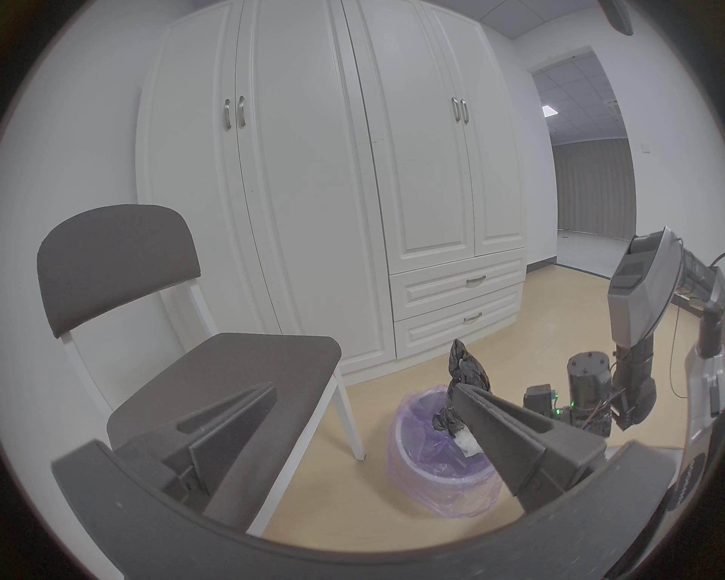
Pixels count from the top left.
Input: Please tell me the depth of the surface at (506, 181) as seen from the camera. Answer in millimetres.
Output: 678 millimetres
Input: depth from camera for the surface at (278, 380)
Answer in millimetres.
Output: 258 millimetres
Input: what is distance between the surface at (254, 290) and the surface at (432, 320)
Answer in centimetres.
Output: 67.4 centimetres
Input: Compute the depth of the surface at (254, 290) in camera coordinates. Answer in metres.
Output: 0.571 metres
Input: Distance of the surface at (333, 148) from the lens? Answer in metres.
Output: 0.503 metres
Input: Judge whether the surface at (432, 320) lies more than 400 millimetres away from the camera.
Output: yes
